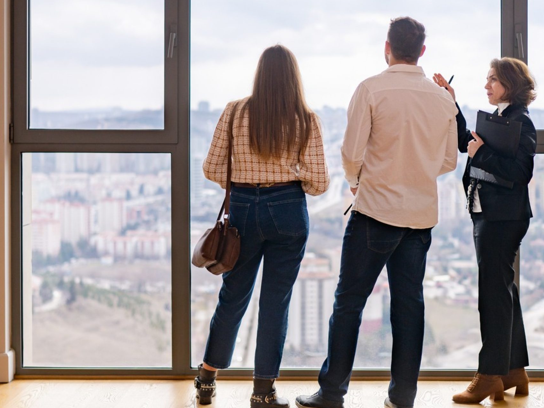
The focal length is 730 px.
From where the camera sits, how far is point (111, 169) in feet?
11.0

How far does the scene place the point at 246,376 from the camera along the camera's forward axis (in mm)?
3307

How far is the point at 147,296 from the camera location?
3.38 m

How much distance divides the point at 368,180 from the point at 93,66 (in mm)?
1457

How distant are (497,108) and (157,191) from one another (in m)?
1.54

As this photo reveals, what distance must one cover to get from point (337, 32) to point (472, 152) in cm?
87

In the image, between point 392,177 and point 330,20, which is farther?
point 330,20

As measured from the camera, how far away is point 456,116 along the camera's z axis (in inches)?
111

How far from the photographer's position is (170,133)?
10.9 ft

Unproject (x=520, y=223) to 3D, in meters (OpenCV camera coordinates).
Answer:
(0.98, 0.08, 2.88)

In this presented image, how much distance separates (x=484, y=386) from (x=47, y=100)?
90.2 inches

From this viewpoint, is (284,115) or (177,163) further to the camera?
(177,163)

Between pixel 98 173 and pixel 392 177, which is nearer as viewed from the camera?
pixel 392 177

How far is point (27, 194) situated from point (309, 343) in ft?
4.86

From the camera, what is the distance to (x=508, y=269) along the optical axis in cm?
290

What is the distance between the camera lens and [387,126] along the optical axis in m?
2.66

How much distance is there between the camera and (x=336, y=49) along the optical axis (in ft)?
10.8

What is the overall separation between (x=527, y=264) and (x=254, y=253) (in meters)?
1.33

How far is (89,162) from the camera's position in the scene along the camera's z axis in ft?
11.0

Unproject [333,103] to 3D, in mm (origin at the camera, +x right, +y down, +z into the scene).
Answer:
(282, -462, 3321)

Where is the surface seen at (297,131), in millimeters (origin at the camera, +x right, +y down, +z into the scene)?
(99, -281, 2777)
